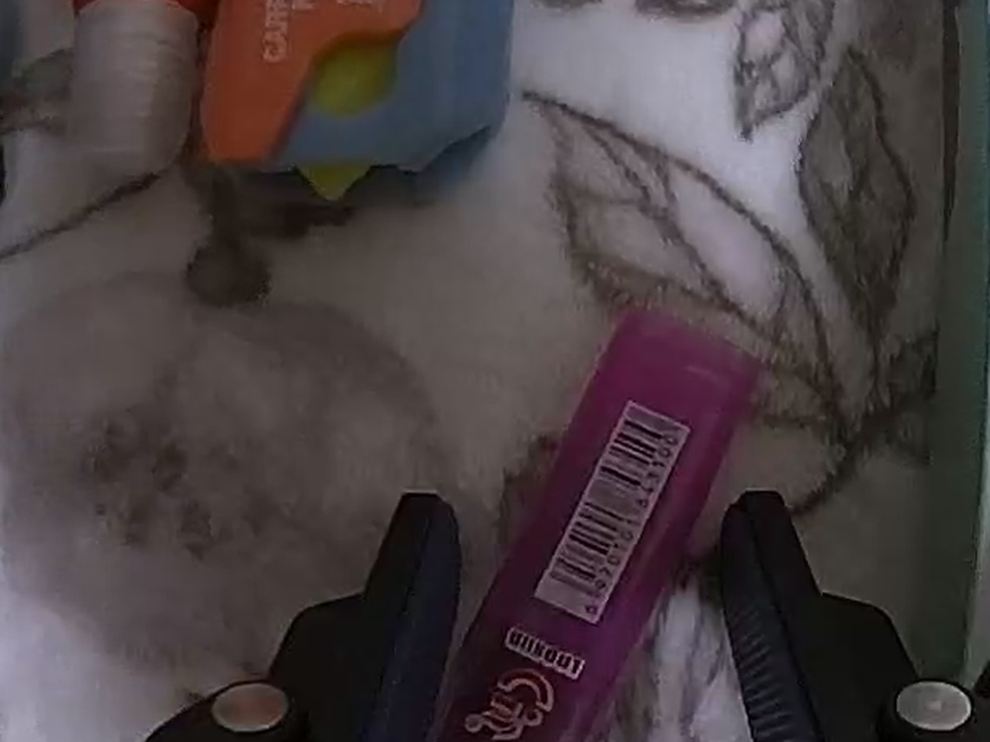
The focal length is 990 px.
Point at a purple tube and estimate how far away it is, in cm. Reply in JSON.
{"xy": [578, 591], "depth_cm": 11.0}
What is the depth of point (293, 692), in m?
0.078
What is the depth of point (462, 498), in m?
0.124
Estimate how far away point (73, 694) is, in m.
0.117
